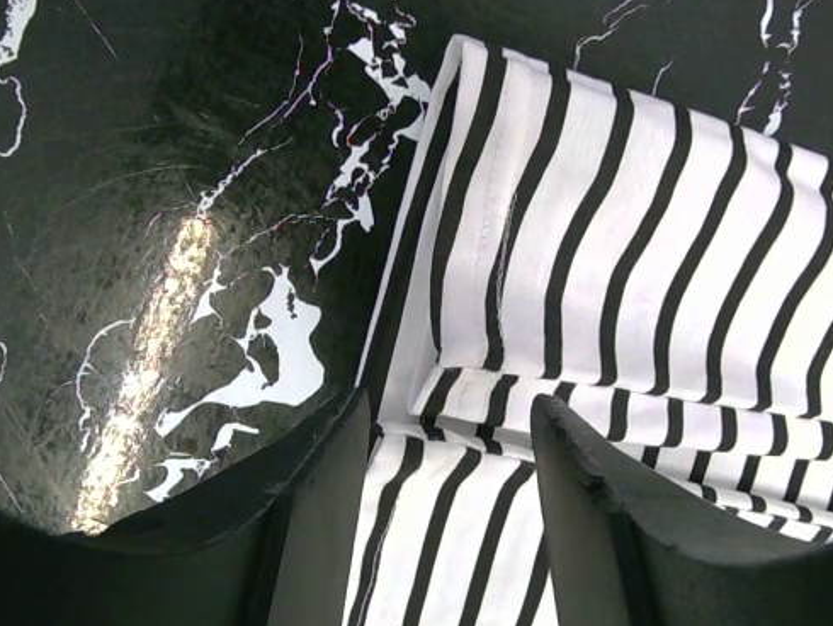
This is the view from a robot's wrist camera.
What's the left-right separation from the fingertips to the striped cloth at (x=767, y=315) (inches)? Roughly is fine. 4 inches right
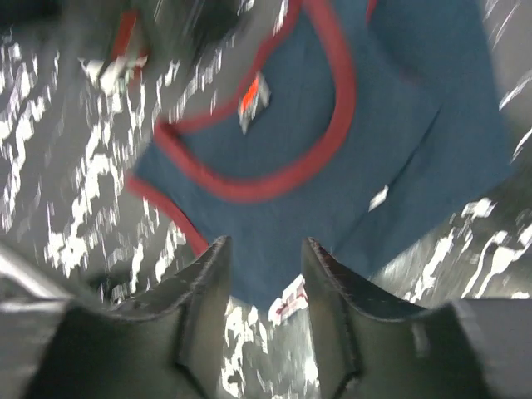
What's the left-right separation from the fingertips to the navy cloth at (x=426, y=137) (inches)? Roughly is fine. 6 inches right
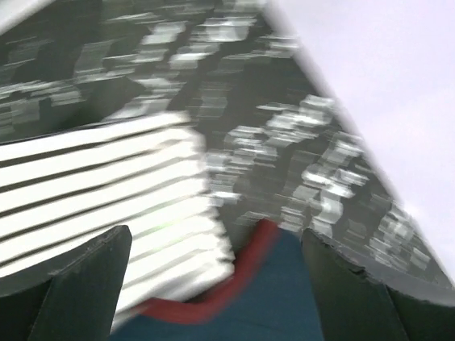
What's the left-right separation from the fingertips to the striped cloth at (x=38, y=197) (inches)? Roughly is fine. 6 inches left
